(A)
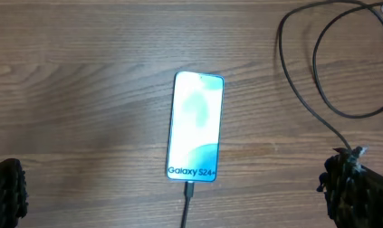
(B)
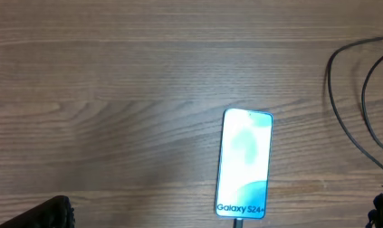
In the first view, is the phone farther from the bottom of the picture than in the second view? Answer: yes
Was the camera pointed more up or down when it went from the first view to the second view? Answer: up
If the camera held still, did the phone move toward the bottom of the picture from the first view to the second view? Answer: yes
